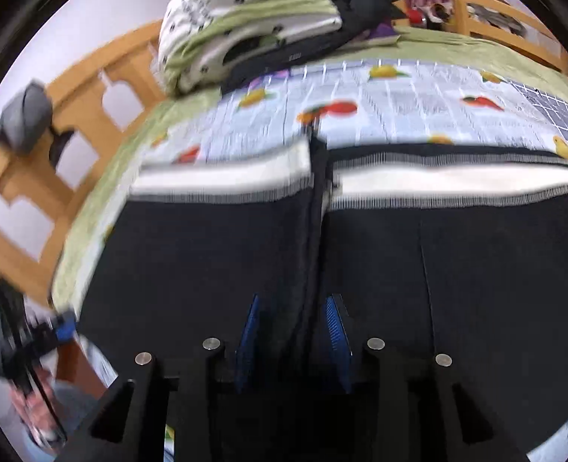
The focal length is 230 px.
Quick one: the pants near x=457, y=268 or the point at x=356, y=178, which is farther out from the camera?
point at x=356, y=178
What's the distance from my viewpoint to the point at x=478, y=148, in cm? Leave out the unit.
14.7
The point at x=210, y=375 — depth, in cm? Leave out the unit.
6.3
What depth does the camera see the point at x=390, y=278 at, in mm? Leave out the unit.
134
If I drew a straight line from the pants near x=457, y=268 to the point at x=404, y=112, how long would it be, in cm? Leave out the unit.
21.5
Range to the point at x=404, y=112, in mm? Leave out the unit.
238
